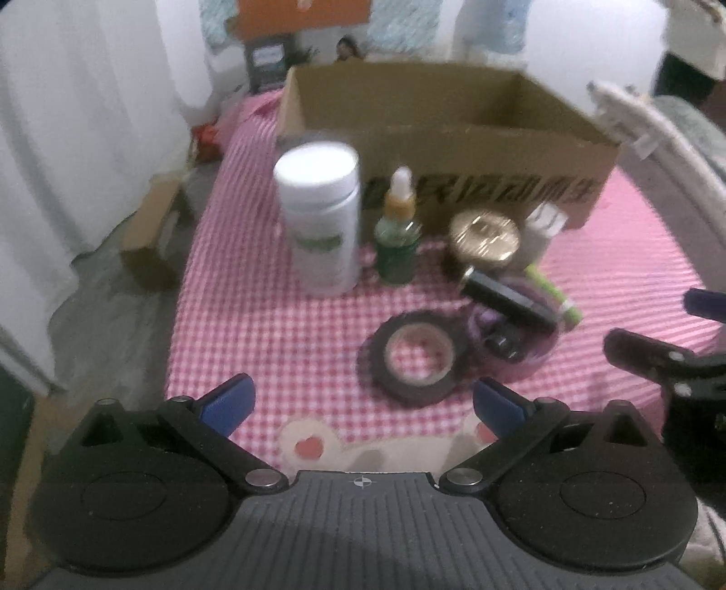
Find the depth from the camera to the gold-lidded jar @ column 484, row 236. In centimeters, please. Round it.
~24 cm.
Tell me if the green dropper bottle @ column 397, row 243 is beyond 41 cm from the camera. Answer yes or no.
No.
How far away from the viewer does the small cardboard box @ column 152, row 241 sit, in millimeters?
~714 mm.
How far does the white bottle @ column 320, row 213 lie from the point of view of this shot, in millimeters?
~197 mm.
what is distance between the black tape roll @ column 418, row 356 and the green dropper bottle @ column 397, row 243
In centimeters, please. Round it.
~8 cm.
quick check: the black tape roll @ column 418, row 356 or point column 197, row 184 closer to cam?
The black tape roll @ column 418, row 356.
